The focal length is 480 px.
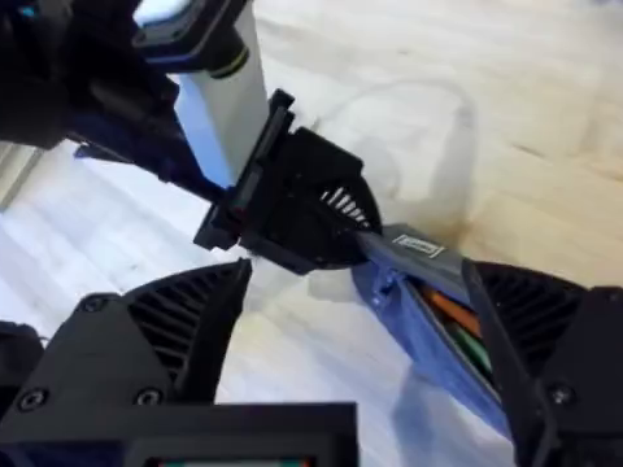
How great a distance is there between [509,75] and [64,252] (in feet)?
1.83

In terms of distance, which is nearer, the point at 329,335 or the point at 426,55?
the point at 329,335

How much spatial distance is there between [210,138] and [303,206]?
0.09 meters

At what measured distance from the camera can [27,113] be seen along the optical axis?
0.817ft

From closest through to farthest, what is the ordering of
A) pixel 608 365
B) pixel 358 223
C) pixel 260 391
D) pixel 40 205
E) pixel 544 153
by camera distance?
pixel 608 365
pixel 358 223
pixel 544 153
pixel 260 391
pixel 40 205

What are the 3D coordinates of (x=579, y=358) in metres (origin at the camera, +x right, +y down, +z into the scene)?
(0.066, 0.031, 0.112)

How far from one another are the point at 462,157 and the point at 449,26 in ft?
0.50

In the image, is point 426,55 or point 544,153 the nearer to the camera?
point 544,153

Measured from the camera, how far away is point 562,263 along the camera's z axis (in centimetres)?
35.4

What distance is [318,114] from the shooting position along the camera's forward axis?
512 millimetres

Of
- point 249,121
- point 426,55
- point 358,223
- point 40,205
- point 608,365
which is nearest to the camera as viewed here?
point 608,365

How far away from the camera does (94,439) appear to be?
102 millimetres

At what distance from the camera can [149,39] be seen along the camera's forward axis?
17.3 centimetres

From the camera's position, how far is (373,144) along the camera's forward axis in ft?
1.54

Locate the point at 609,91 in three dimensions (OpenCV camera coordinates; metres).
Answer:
(0.250, -0.120, 0.378)

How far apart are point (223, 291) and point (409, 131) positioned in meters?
0.34

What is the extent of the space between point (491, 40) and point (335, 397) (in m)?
0.36

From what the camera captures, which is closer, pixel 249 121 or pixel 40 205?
pixel 249 121

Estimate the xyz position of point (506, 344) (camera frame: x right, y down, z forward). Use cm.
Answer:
(5.5, 3.1, 12.9)

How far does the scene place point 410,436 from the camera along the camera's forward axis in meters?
0.37

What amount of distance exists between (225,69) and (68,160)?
0.58 m

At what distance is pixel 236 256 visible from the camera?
49.8cm

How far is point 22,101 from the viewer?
24.4 cm
